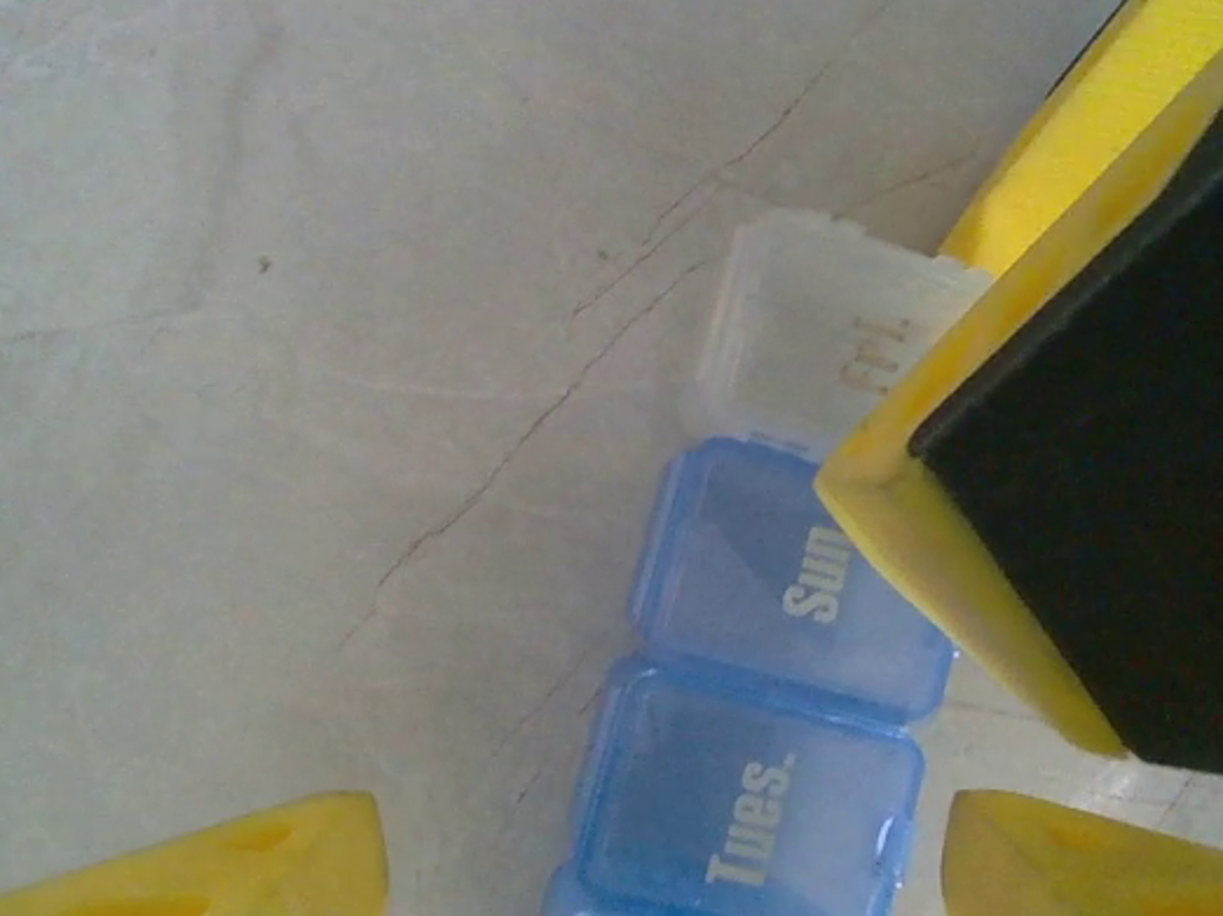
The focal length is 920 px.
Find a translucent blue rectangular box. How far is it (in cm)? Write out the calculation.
Pixel: (746, 816)
Edge pixels: (585, 775), (908, 852)
Apparent span = sqrt((908 - 585)**2 + (852 - 775)**2) = 332 px
Physical span ~ 4.1 cm
Depth = focal length * physical span / apparent span = 920 * 4.1 / 332 = 11.4 cm
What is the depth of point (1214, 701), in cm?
7.1
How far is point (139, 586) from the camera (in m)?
0.118
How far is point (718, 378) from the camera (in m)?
0.114
